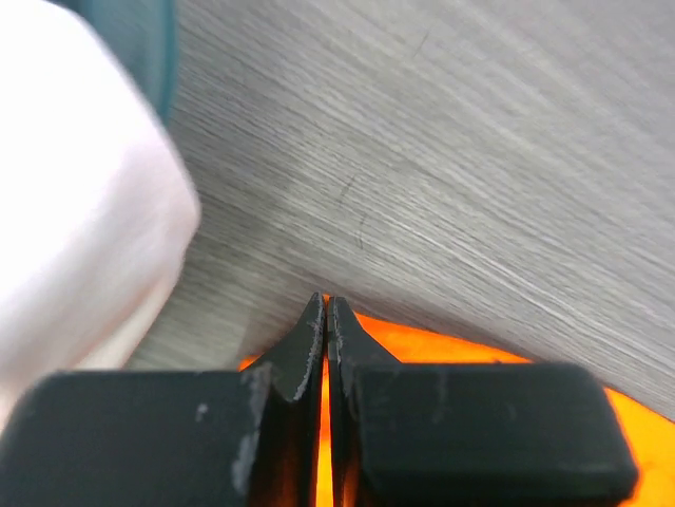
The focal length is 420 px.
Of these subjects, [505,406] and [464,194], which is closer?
[505,406]

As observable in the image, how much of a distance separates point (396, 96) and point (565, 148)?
0.094m

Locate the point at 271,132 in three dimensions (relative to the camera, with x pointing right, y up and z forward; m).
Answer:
(-0.027, 0.050, 0.169)

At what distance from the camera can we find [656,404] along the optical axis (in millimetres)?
243

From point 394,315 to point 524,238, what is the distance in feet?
0.253

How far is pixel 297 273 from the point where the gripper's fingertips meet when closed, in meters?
0.035

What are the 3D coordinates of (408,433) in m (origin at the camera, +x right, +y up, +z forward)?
(0.005, -0.014, 0.032)

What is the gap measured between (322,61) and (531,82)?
103mm

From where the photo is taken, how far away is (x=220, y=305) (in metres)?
0.172

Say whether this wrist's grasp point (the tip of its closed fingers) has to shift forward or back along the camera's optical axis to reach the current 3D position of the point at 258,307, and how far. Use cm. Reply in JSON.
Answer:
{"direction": "forward", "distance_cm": 2.7}

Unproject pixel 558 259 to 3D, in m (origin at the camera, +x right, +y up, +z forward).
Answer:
(0.114, -0.002, 0.213)

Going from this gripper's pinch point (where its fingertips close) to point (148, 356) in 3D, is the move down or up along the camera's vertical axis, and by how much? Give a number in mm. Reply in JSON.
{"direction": "down", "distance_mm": 23}

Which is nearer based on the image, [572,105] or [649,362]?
[572,105]

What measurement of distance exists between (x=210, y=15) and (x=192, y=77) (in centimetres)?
2.5

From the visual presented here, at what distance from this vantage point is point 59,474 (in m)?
0.029

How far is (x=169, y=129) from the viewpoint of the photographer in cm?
15.9

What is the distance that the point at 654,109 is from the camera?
0.218 meters

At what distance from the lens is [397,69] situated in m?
0.180

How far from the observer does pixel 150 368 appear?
0.550ft

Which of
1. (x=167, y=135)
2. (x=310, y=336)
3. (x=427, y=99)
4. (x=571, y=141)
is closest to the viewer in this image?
(x=310, y=336)

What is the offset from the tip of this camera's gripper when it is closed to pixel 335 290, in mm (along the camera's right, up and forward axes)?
(2, 3, 35)

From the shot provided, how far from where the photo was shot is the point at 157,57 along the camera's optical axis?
15.4cm

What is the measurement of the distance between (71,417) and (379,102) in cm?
17.2

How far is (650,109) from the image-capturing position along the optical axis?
21.7 centimetres

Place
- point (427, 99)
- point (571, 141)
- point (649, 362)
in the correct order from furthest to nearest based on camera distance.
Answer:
1. point (649, 362)
2. point (571, 141)
3. point (427, 99)

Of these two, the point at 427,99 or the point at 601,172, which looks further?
the point at 601,172
